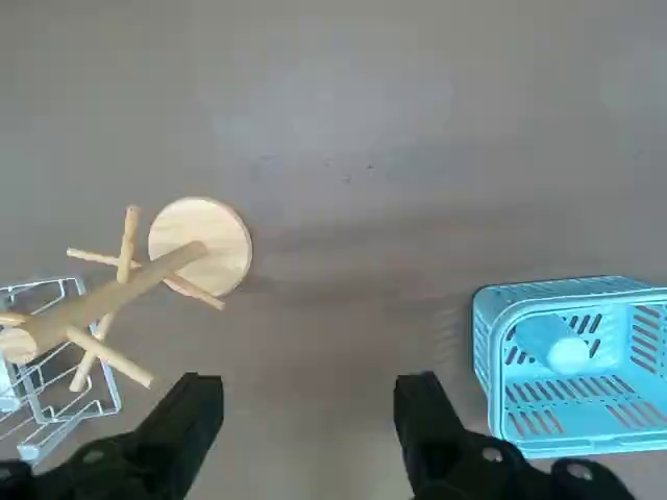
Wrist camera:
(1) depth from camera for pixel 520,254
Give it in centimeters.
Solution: 59.1cm
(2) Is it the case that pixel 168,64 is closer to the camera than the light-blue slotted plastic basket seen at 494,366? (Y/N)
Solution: N
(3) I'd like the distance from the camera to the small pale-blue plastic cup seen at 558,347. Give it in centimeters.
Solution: 53.2cm
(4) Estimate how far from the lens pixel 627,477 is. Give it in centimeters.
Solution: 67.1cm
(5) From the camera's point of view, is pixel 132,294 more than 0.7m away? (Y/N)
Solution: N
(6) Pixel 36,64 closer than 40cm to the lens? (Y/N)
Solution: N
